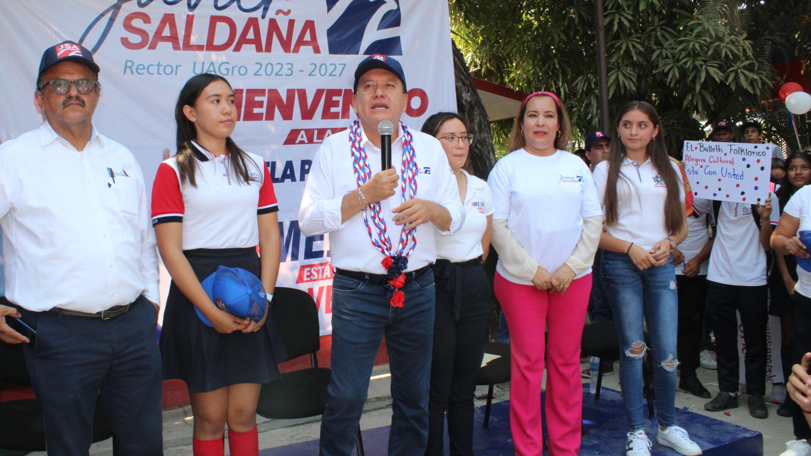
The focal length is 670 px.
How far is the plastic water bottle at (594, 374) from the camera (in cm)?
466.8
